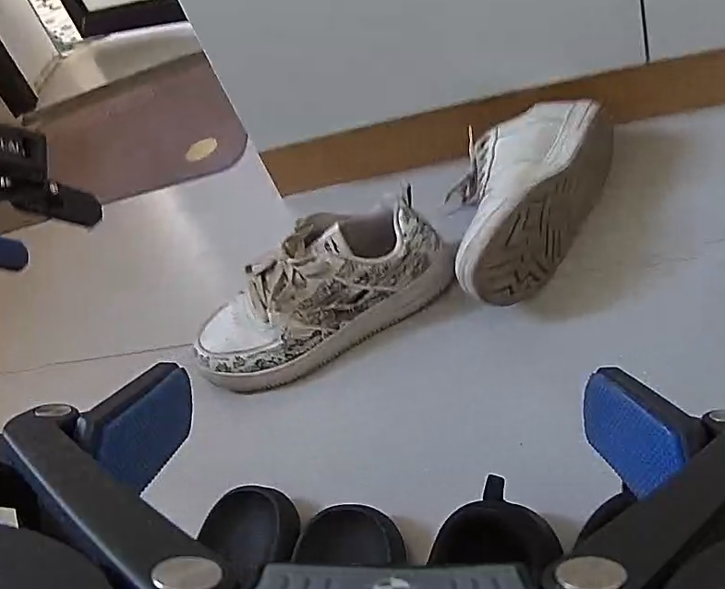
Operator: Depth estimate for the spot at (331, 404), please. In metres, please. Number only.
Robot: 0.700
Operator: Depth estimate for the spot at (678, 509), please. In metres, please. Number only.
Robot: 0.068
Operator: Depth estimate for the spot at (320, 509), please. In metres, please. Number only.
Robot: 0.626
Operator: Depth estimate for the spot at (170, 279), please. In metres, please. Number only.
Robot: 0.911
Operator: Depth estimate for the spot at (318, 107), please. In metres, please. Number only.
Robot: 0.803
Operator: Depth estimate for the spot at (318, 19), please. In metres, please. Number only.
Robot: 0.707
